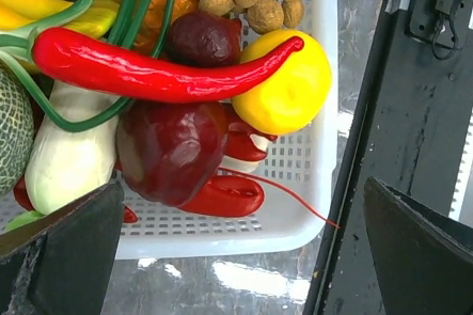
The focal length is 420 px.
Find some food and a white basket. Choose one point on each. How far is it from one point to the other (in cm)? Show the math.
Food: pixel (171, 153), depth ≈ 26.8 cm
White basket: pixel (317, 179), depth ≈ 32.4 cm
Offset in the image plane ≈ 10.5 cm
Depth offset = 32.4 − 26.8 = 5.6 cm
Total distance = √(offset in the image plane² + depth offset²) = √(10.5² + 5.6²) = 11.9 cm
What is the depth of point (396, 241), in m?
0.115
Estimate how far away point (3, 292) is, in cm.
7.7
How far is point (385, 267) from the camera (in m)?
0.125
